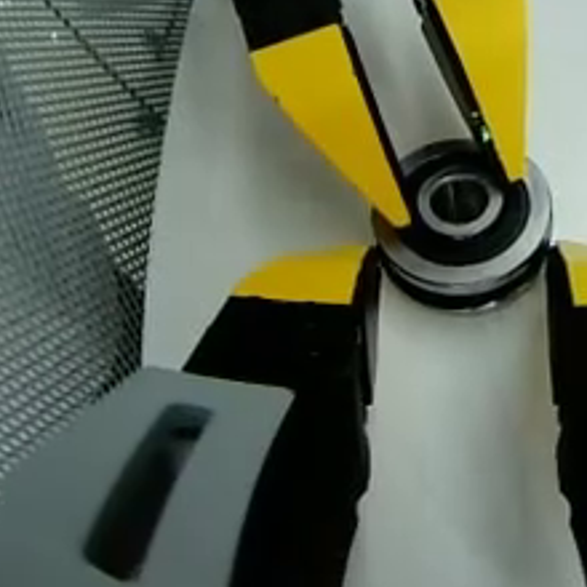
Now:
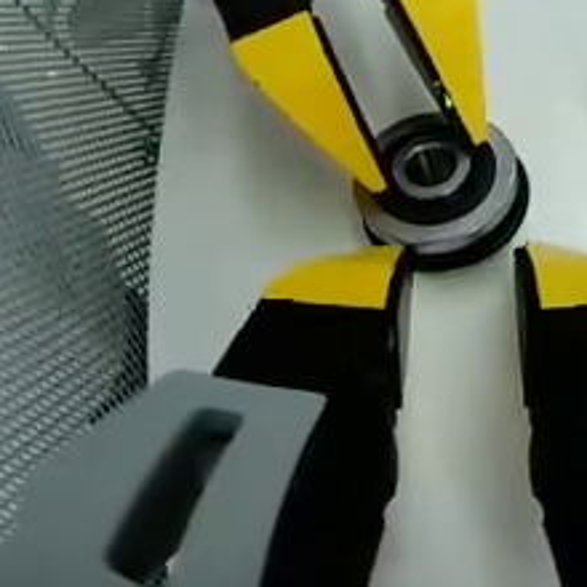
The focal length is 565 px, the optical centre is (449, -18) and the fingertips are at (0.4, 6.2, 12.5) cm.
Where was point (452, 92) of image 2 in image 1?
[490, 124]
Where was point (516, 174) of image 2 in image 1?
[549, 212]
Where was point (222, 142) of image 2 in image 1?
[231, 148]
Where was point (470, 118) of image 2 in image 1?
[508, 153]
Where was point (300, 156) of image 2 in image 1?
[313, 173]
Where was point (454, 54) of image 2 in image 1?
[497, 84]
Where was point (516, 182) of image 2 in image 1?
[548, 220]
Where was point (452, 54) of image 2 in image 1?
[494, 83]
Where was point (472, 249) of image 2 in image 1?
[500, 290]
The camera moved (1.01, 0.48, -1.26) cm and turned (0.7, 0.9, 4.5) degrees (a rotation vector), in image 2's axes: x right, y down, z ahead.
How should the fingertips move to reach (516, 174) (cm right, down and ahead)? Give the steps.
Same point in image 1: (549, 212)
Lens distortion: too large to triangulate
Estimated depth ≈ 13.5 cm
Right of the camera ≈ 1.7 cm
Down from the camera ≈ 4.8 cm
From the fingertips = (right, down, depth) - fingertips = (1.7, 4.8, 13.5) - (0.4, 6.2, 12.5) = (1.3, -1.4, 1.0) cm
If I closed now, would that point be between the fingertips? maybe
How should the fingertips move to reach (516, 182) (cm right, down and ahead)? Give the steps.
Same point in image 1: (548, 220)
Lens distortion: too large to triangulate
Estimated depth ≈ 13.3 cm
Right of the camera ≈ 1.7 cm
Down from the camera ≈ 4.9 cm
From the fingertips = (right, down, depth) - fingertips = (1.7, 4.9, 13.3) - (0.4, 6.2, 12.5) = (1.3, -1.3, 0.8) cm
If I closed now, would that point be between the fingertips? maybe
